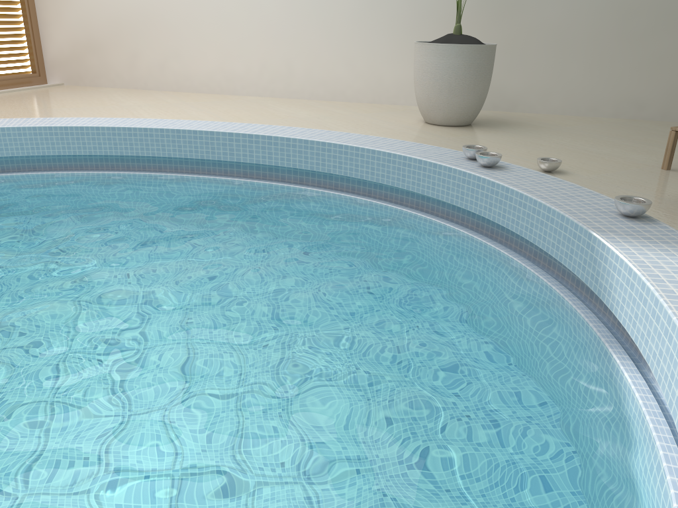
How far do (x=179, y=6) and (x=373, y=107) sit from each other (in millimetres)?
2403

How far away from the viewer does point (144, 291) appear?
2430 mm

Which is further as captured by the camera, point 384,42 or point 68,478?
point 384,42

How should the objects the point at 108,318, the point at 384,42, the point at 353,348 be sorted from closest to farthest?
the point at 353,348, the point at 108,318, the point at 384,42

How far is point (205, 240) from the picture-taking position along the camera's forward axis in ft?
9.83

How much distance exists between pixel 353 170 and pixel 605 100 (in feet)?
10.1

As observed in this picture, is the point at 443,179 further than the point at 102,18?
No

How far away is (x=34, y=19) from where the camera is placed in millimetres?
6698

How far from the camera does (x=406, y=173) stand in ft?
11.3

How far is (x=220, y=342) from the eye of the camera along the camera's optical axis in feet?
6.77

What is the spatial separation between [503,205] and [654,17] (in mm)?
3476

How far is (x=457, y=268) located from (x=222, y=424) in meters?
1.46

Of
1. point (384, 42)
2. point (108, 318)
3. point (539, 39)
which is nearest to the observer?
point (108, 318)

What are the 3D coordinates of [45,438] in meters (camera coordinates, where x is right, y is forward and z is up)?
(-0.79, 1.58, -0.50)

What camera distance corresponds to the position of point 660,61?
5215 mm

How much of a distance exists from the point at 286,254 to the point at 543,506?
1725mm

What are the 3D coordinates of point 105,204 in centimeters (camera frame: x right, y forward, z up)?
(-140, 353, 30)

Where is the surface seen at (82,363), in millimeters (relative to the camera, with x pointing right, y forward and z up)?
(-840, 1923, -359)

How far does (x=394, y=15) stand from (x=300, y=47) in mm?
1015

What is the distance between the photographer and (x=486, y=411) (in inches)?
68.2

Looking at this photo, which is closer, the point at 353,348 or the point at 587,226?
the point at 353,348

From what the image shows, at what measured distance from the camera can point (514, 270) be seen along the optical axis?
2727 millimetres

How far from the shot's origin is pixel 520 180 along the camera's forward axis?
9.61ft
